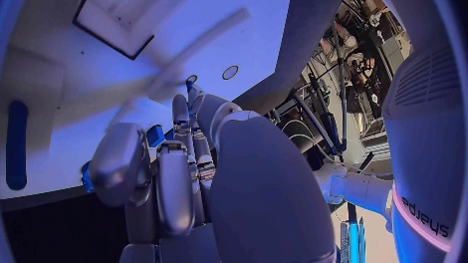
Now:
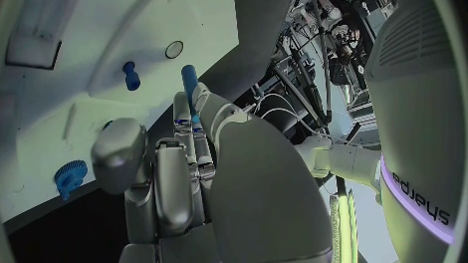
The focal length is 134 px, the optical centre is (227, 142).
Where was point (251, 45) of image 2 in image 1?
[282, 74]
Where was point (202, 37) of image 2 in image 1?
[251, 64]
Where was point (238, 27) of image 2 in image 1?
[278, 59]
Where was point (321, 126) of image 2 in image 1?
[335, 153]
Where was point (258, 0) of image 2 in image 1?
[297, 37]
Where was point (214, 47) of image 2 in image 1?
[256, 73]
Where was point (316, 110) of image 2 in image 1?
[331, 137]
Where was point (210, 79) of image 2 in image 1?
[243, 100]
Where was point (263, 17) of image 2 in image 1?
[297, 51]
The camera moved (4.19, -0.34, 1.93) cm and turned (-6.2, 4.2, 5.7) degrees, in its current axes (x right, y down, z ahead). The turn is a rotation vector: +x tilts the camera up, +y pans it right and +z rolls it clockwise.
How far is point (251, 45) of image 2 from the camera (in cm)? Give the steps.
In image 1: (282, 74)
Lens distortion: too large to triangulate
Depth ≈ 25.7 cm
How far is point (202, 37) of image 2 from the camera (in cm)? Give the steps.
In image 1: (251, 64)
Lens distortion: too large to triangulate
Depth ≈ 14.7 cm
